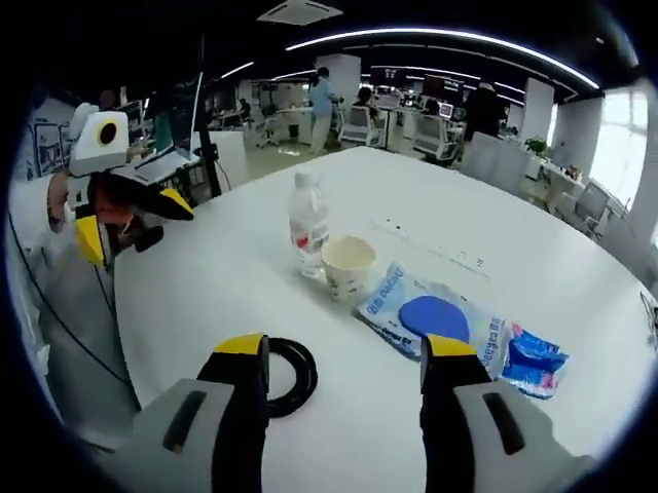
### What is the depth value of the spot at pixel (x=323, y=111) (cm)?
310.0 cm

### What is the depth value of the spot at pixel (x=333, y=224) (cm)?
47.8 cm

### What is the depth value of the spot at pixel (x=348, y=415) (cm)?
18.2 cm

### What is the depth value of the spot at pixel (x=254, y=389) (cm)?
6.4 cm

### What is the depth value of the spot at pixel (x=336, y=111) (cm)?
312.2 cm

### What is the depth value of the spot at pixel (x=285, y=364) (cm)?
23.1 cm

